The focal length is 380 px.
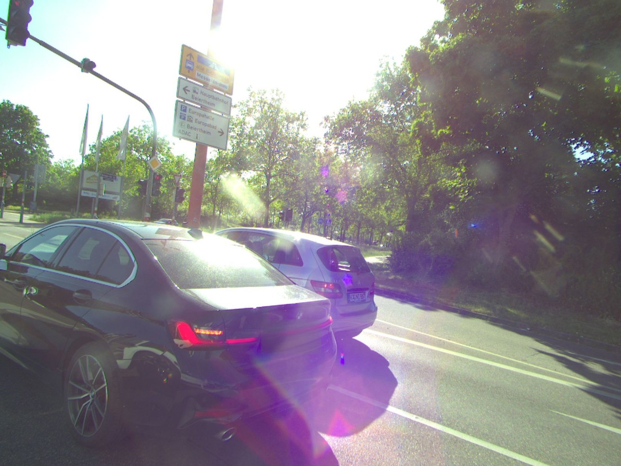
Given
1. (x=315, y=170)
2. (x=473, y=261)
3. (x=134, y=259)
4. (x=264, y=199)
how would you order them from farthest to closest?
(x=264, y=199) → (x=315, y=170) → (x=473, y=261) → (x=134, y=259)

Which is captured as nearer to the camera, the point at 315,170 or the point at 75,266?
the point at 75,266

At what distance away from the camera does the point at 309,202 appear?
171 feet

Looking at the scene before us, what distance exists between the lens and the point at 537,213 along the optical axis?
49.1 ft

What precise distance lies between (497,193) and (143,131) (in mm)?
37340

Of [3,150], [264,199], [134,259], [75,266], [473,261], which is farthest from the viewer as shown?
[3,150]

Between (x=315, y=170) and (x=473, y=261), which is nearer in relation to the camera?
(x=473, y=261)

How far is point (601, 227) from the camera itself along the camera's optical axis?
534 inches

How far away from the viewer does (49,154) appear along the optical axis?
60.1m

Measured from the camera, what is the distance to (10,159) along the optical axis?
56.7m

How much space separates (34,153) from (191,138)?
2238 inches

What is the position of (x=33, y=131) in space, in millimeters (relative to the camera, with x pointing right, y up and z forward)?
(-38977, 13795, 56434)

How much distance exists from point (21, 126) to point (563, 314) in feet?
221

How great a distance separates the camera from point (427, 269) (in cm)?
1572

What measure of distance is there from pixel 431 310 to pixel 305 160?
24.1m

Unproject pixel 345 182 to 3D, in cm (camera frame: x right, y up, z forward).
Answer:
(269, 367, 2925)

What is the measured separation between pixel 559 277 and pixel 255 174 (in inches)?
1267

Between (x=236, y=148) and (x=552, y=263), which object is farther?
(x=236, y=148)

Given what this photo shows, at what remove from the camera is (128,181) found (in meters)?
40.2

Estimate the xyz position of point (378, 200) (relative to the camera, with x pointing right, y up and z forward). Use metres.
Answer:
(5.02, 2.29, 27.98)

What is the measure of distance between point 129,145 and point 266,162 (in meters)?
16.5

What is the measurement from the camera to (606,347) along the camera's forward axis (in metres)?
8.31

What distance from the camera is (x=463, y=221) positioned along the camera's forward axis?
17.0 meters
